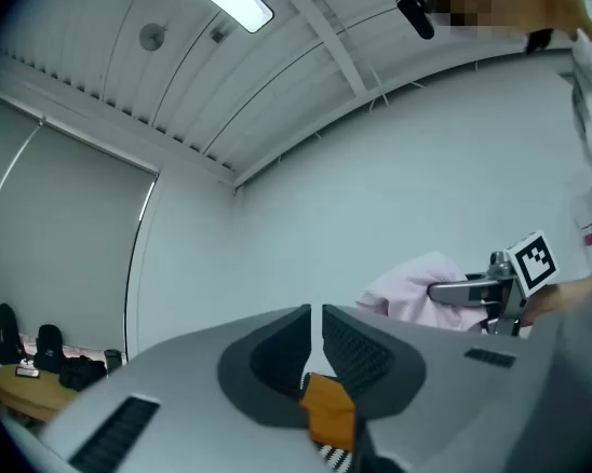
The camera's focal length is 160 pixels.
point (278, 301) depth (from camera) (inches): 53
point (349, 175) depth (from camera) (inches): 44
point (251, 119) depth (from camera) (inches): 55
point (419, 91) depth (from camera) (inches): 32
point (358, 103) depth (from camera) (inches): 41
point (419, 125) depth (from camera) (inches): 32
